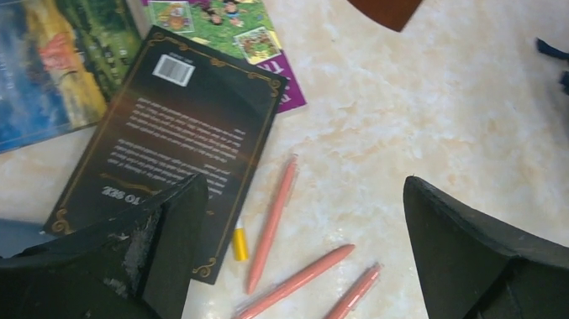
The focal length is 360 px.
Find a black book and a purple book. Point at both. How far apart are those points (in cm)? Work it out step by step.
Black book: pixel (176, 131), depth ~ 33.5 cm
Purple book: pixel (218, 14), depth ~ 39.4 cm
Difference in the image plane ~ 13.1 cm
Depth difference = 39.4 - 33.5 = 5.9 cm
Total distance = sqrt(difference in the image plane**2 + depth difference**2) = sqrt(13.1**2 + 5.9**2) = 14.4 cm
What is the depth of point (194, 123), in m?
0.341
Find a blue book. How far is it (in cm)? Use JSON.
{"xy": [17, 64], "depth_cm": 33.3}
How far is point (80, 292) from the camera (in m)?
0.066
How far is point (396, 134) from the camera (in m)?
0.449
